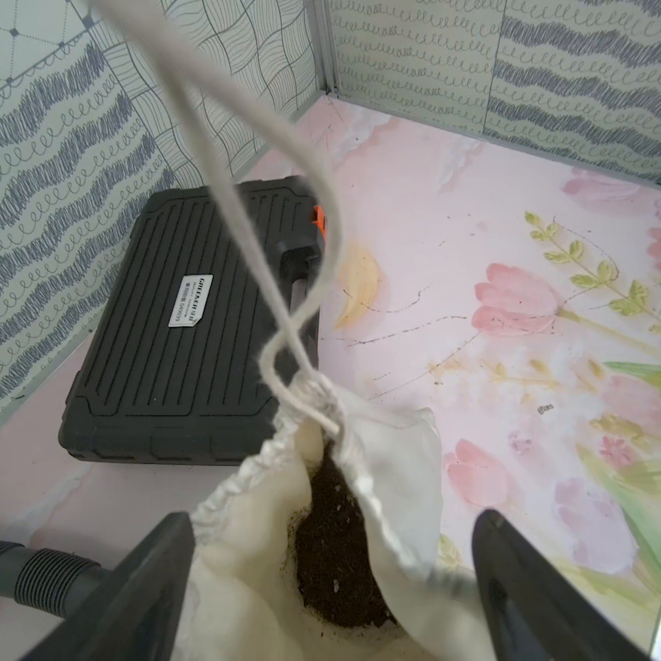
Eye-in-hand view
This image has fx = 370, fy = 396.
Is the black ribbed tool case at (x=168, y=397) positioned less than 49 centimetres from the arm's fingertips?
yes
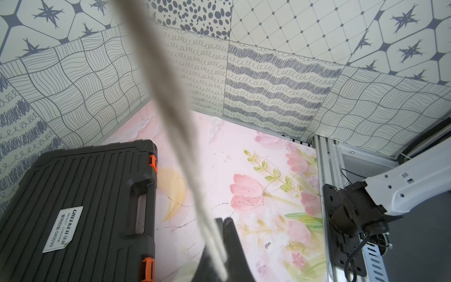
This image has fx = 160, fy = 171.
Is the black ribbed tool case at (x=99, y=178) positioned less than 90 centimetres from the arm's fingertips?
yes
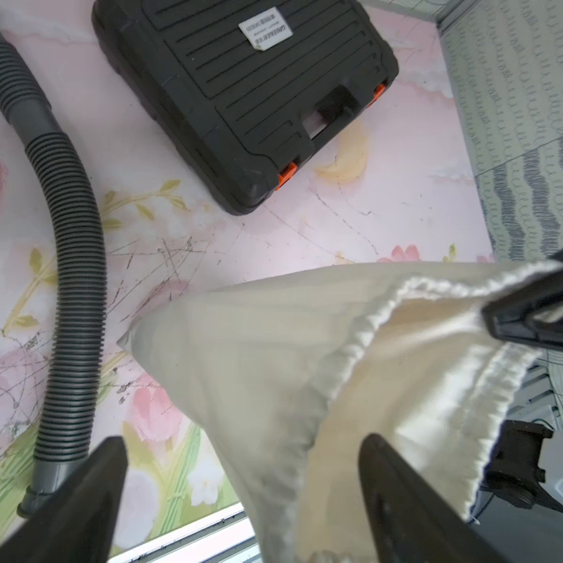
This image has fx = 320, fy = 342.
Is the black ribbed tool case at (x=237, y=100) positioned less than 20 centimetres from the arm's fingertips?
no
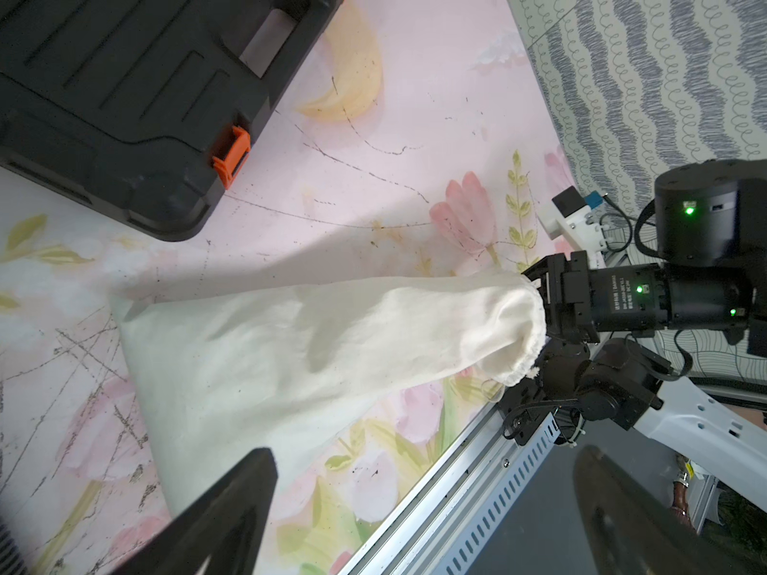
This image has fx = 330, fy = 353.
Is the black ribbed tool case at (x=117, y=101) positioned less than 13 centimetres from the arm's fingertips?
no
